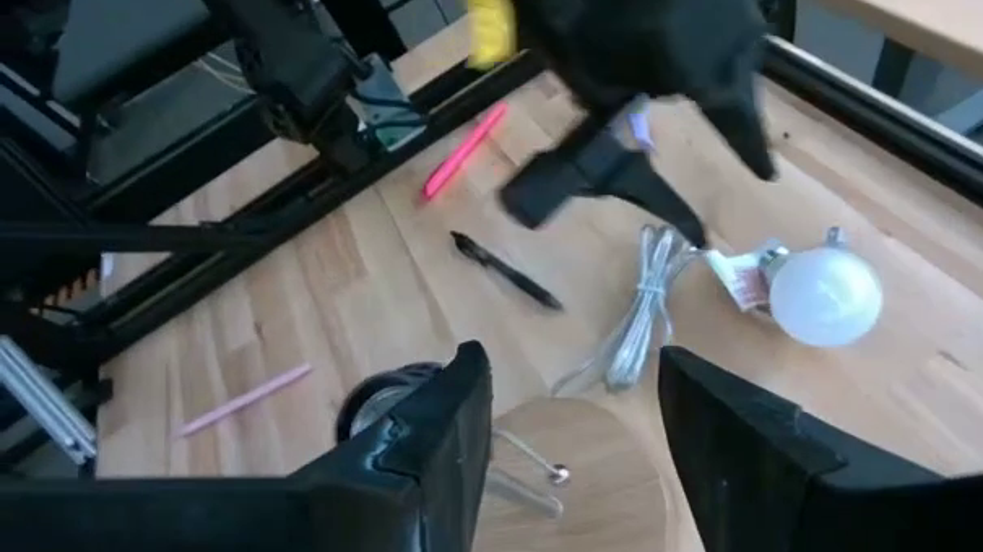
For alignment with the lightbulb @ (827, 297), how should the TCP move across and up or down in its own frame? right by 0.164 metres; down by 0.063 metres
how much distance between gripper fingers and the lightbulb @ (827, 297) ~0.257 metres
